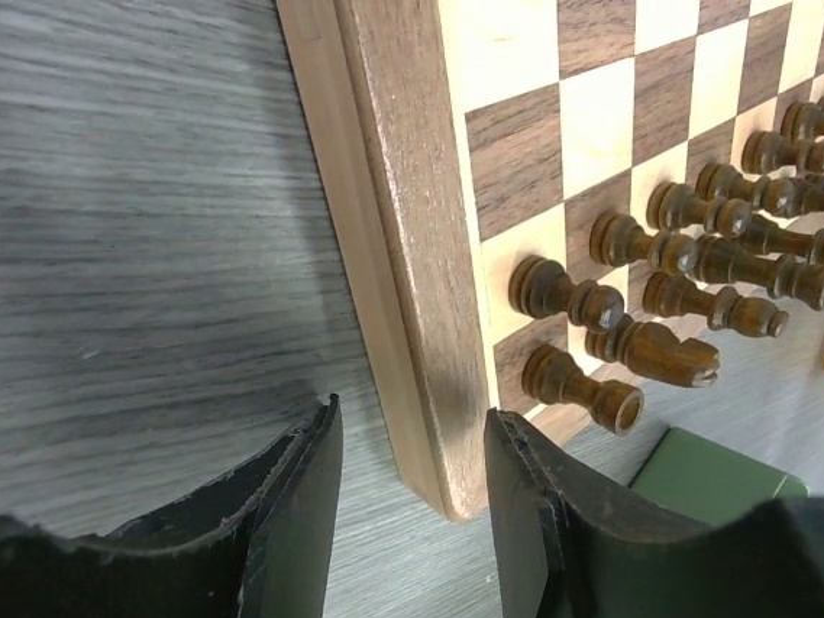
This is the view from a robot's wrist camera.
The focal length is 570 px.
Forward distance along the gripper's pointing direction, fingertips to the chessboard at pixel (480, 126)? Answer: 3.5 centimetres
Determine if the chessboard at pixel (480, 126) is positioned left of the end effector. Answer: nope
